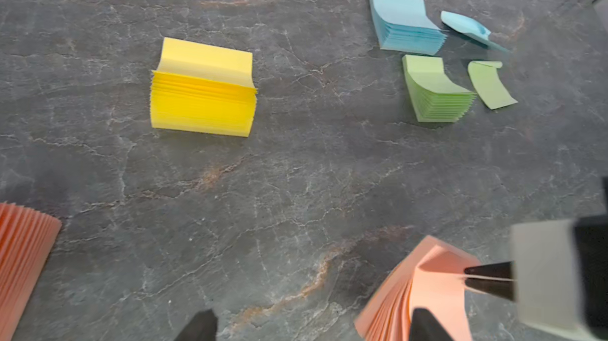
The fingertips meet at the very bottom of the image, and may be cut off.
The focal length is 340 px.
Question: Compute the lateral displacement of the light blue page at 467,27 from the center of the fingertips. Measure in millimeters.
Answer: 214 right

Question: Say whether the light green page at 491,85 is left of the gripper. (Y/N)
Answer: N

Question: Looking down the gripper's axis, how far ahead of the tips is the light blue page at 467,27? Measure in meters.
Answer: 0.396

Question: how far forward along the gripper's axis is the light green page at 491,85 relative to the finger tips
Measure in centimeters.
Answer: 34.5

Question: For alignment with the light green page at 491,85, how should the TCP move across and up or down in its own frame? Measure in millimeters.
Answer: 235 right / 47 down

